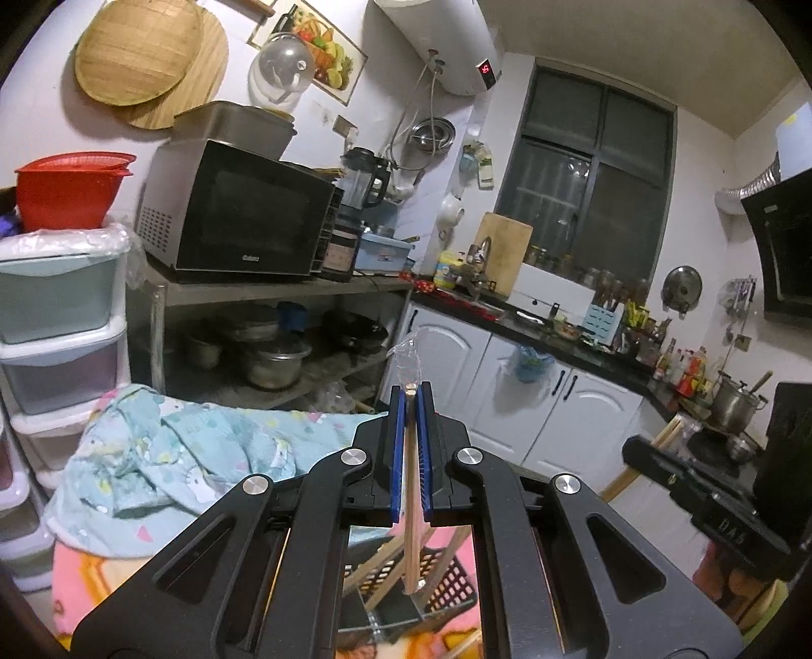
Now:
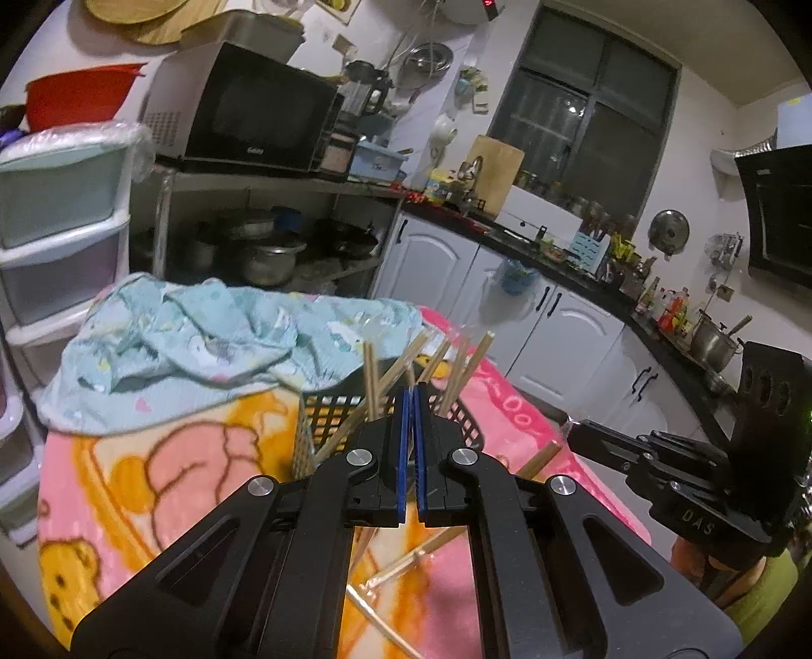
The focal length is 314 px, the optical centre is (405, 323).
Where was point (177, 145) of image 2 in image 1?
[170, 252]
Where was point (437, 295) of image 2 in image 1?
[450, 386]
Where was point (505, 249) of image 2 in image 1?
[517, 336]
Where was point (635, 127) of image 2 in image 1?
[639, 183]
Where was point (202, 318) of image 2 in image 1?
[199, 450]
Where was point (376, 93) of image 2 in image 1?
[377, 181]
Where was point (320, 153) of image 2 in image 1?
[321, 253]
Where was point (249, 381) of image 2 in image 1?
hidden
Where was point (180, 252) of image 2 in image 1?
[182, 350]
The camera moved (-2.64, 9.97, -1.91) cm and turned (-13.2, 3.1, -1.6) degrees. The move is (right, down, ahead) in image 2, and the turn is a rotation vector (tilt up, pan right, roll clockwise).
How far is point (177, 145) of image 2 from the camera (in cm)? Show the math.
Match in image 1: (170, 252)
Lens distortion: too large to triangulate
Depth: about 41.8 cm
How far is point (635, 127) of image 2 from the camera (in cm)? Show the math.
Match in image 1: (639, 183)
Lens distortion: too large to triangulate
Depth: about 134.2 cm
